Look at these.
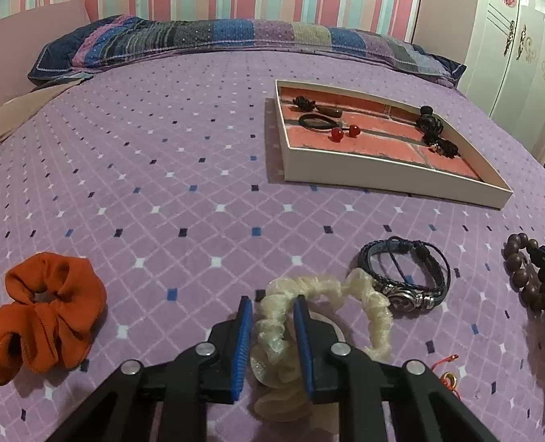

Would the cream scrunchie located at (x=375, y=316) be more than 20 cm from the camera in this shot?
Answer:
no
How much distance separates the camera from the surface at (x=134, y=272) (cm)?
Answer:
14.4 cm
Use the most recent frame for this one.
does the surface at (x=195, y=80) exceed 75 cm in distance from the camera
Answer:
no
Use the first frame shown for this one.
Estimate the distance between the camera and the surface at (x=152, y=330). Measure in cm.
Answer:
11.9 cm
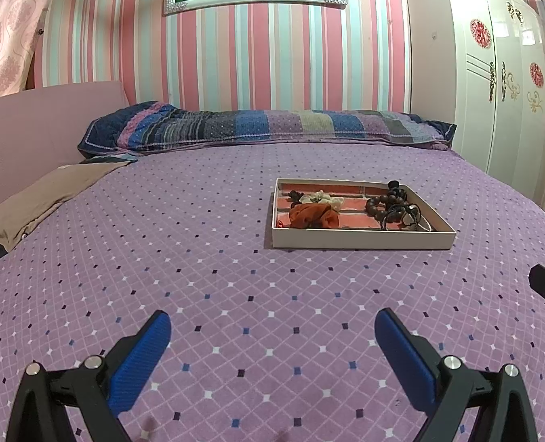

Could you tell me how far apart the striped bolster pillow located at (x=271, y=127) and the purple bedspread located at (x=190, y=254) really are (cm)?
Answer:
95.8 cm
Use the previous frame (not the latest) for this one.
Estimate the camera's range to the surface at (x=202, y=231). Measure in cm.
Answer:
17.4 cm
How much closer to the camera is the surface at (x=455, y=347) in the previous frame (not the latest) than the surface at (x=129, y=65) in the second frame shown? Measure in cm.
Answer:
134.8 cm
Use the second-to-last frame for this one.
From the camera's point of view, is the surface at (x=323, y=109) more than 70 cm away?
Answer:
no
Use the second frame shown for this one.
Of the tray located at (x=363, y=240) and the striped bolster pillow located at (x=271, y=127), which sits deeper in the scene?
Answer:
the striped bolster pillow
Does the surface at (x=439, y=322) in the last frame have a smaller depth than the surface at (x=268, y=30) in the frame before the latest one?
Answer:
yes
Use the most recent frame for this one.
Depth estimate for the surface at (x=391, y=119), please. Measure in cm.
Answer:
130.1 cm
